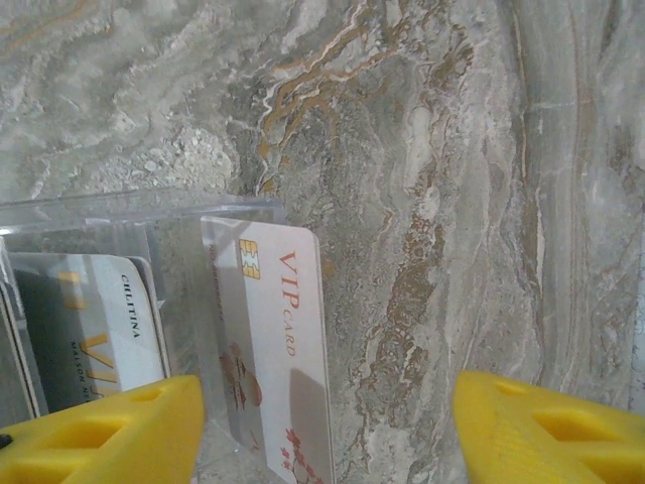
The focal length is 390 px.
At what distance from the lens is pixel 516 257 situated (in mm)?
238

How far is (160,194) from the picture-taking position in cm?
15.1

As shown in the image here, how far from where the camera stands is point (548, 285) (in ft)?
0.841

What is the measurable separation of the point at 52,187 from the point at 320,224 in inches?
4.10

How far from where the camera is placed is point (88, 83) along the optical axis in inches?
5.32

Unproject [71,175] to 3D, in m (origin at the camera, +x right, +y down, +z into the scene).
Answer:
(-0.089, -0.024, 0.138)

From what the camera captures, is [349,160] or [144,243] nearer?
[144,243]

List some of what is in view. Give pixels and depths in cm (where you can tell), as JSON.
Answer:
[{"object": "clear plastic stand", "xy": [152, 216]}, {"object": "pale credit card", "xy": [277, 344], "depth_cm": 10.9}]

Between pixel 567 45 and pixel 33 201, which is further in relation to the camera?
pixel 567 45

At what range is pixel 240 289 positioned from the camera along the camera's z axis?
0.119 m

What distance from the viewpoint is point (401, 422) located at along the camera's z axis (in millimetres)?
224

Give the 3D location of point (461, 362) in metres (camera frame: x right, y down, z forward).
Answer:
(0.082, 0.072, 0.235)

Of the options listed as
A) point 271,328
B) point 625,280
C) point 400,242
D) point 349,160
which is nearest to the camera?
point 271,328

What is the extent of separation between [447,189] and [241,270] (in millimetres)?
133

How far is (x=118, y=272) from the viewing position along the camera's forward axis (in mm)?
101

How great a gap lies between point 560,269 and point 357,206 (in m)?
0.162

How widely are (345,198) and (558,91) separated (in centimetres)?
15.1

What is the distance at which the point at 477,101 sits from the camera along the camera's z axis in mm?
205
